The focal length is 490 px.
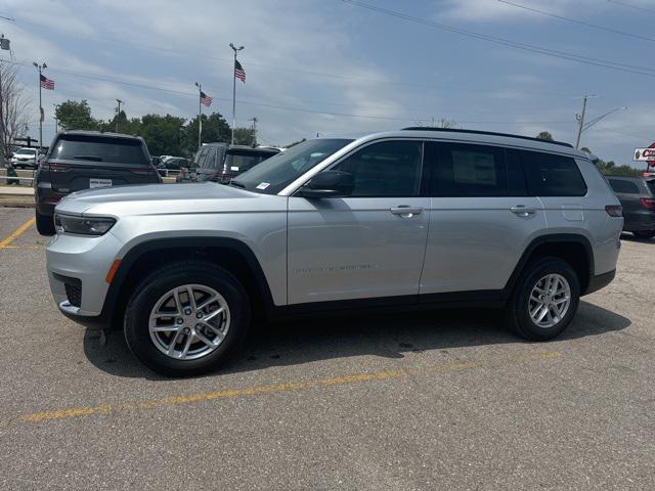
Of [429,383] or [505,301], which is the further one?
[505,301]

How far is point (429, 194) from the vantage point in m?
3.98

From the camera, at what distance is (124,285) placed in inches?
132

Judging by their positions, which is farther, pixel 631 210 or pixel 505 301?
pixel 631 210

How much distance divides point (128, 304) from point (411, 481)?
2.08m

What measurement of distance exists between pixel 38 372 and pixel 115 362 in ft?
1.59

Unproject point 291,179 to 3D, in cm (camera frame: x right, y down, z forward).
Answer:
(-27, -50, 371)

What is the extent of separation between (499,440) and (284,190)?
217 centimetres

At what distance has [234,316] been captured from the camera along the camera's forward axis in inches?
137

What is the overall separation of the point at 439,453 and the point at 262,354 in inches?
65.3

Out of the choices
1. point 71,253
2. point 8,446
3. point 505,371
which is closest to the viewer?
point 8,446

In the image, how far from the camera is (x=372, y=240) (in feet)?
12.3

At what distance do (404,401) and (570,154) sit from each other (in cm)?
303

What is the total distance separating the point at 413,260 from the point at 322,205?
0.90m

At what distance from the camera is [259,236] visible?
11.3 ft

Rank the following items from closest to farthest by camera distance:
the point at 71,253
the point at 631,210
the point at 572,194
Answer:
the point at 71,253
the point at 572,194
the point at 631,210

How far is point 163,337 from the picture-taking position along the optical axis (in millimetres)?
3404

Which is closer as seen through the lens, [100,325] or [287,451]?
[287,451]

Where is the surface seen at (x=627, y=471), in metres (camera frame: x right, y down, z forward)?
(1.61, 1.21, 2.63)

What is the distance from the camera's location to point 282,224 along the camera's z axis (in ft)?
11.4

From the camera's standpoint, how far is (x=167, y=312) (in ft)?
10.9

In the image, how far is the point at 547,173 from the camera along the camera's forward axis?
14.9 feet

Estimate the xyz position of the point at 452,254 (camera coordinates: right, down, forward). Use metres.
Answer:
(1.04, 0.07, 4.06)
